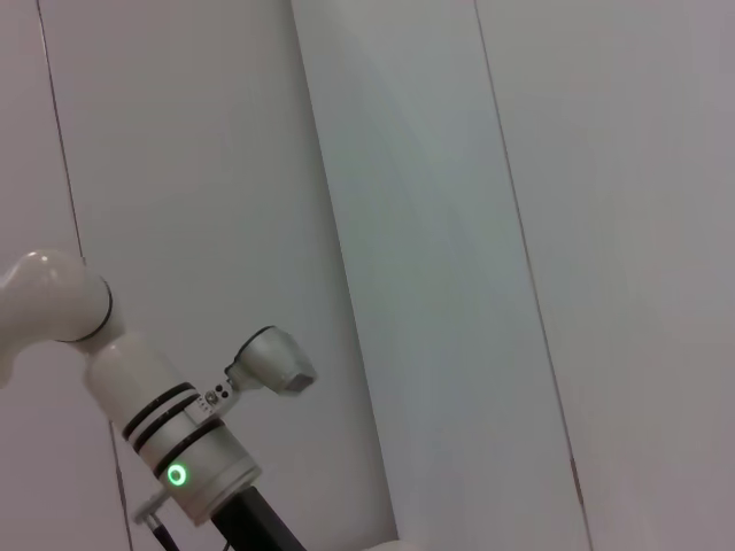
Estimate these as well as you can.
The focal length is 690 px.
Could you estimate how far pixel (278, 127) is from the camera?
Answer: 1.075 meters.
What's the depth of pixel (377, 452) in this frame?
Answer: 1.092 meters.
Depth comparison between pixel (581, 467) and pixel (302, 189): which is farther?
Answer: Pixel (302, 189).
depth from camera for pixel (267, 155)
Answer: 1.058 meters.
